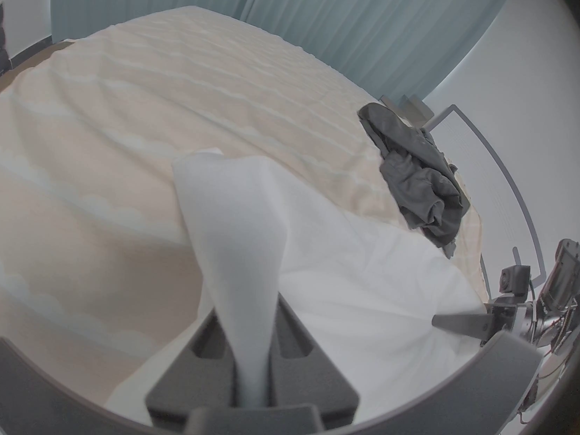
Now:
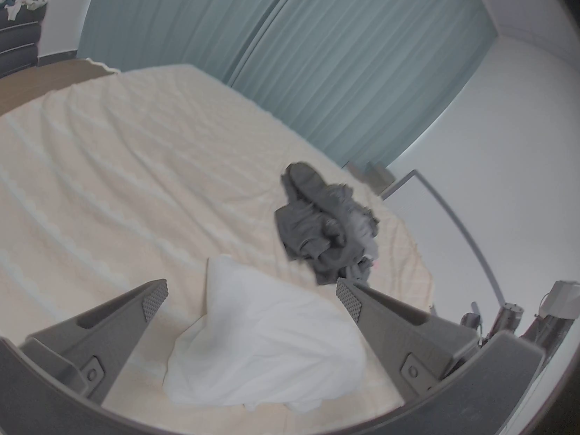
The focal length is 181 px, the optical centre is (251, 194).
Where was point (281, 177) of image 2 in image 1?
[361, 123]
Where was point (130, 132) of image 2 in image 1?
[176, 85]
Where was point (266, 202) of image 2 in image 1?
[373, 160]
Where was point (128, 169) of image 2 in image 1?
[210, 149]
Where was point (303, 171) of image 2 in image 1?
[383, 114]
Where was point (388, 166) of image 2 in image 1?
[424, 100]
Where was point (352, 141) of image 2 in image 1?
[387, 74]
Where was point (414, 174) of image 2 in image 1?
[453, 109]
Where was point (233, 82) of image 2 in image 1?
[246, 20]
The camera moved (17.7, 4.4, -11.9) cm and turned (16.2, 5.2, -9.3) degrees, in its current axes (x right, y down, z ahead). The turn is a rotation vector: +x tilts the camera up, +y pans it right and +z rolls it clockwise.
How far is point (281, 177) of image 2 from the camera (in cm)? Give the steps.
Match in image 1: (361, 123)
Lens distortion: too large to triangulate
Estimated depth ≈ 61.3 cm
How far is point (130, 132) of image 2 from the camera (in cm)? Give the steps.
Match in image 1: (176, 85)
Lens distortion: too large to triangulate
Estimated depth ≈ 35.9 cm
